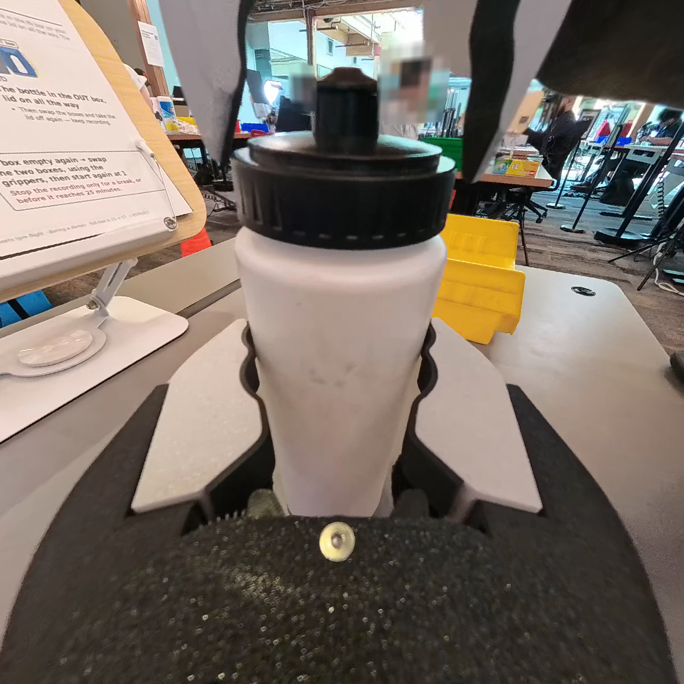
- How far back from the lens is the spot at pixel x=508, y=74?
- 0.088 m
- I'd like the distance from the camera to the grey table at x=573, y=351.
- 0.351 m
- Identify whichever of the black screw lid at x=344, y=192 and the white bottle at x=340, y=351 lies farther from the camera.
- the white bottle
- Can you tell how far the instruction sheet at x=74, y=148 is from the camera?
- 0.243 m
